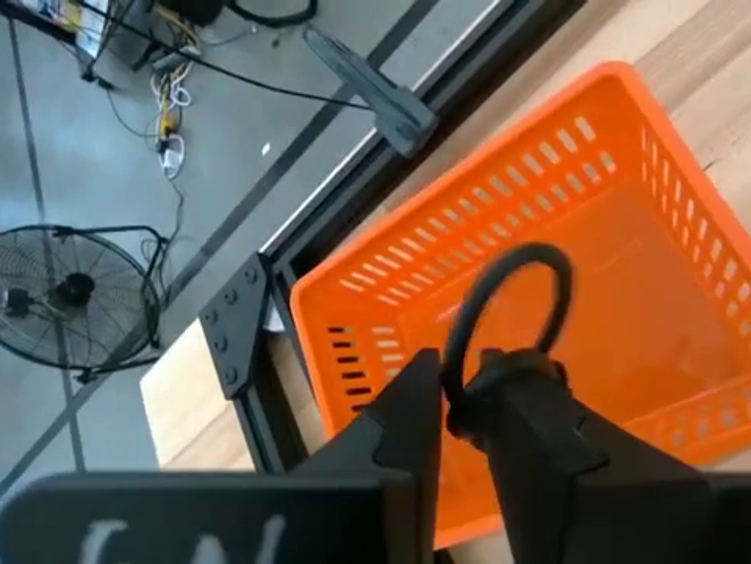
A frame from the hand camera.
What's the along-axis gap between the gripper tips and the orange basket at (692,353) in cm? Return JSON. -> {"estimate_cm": 6.3}
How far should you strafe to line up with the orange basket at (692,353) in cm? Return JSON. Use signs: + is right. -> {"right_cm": 8.7}
